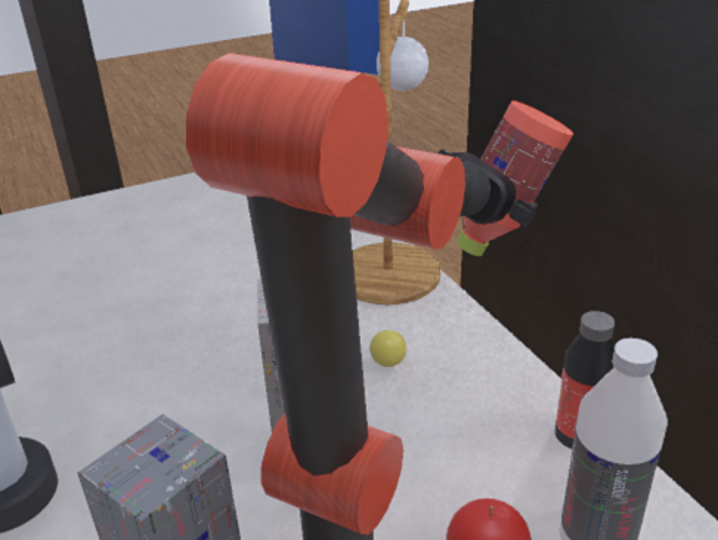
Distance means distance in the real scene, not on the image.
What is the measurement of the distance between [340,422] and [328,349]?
61 millimetres

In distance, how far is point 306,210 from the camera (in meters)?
0.39

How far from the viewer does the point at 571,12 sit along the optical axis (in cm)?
121.8

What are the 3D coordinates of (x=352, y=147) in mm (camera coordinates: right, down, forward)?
(-3, -59, 376)

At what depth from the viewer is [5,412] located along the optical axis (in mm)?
698

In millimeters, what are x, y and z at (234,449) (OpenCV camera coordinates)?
(-127, 182, 794)

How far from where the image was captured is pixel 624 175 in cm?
120.3

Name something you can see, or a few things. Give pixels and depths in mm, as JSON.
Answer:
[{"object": "ball", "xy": [387, 348], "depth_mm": 868}, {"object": "bottle", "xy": [613, 459], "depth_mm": 593}]

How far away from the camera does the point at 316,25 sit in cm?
280.1

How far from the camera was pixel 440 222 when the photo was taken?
1.881ft

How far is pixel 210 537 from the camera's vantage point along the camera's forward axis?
0.56 meters

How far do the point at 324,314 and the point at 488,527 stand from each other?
0.29 meters

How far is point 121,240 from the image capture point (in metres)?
1.16
